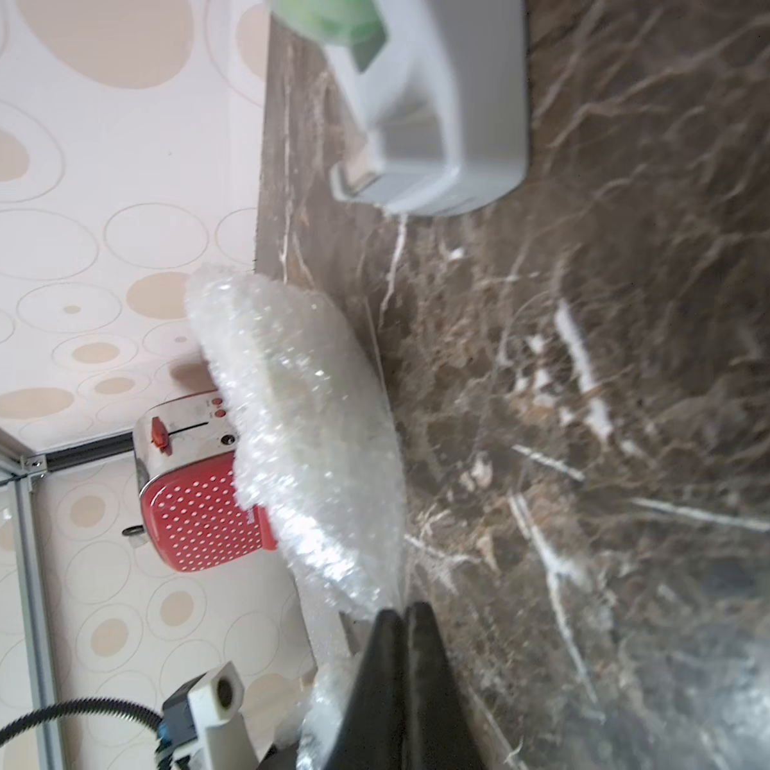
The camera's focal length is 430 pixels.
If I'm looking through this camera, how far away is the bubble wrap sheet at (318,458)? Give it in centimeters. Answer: 19.9 centimeters
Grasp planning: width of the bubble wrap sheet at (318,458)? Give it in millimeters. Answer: 81 millimeters
